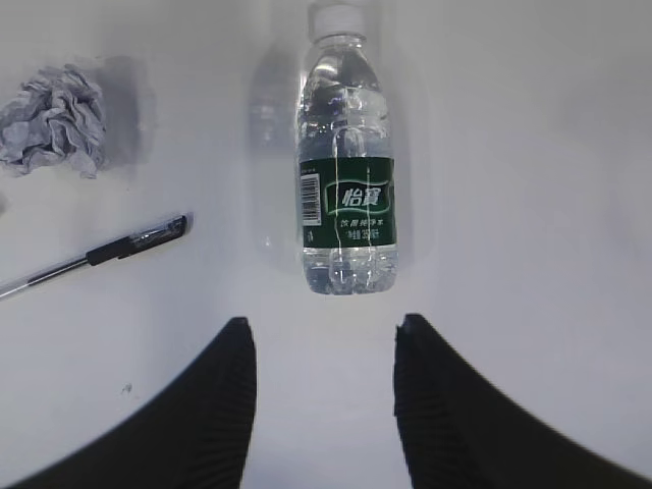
[INFO] camera depth of pixel (224, 216): 34.8 cm
[INFO] camera depth of pixel (543, 89): 35.8 cm
[INFO] camera depth of pixel (447, 53): 35.4 cm
[INFO] camera depth of pixel (279, 193): 35.0 cm
[INFO] camera depth of pixel (463, 432): 7.2 cm
[INFO] camera depth of pixel (217, 442): 8.2 cm
